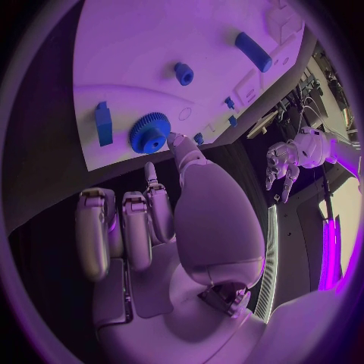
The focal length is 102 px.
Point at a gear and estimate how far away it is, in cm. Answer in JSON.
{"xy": [149, 133], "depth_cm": 11.6}
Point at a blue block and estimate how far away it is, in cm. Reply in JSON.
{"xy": [103, 123], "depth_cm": 5.9}
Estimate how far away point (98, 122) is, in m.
0.057
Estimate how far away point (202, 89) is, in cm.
10.9
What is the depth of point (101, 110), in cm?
6.2
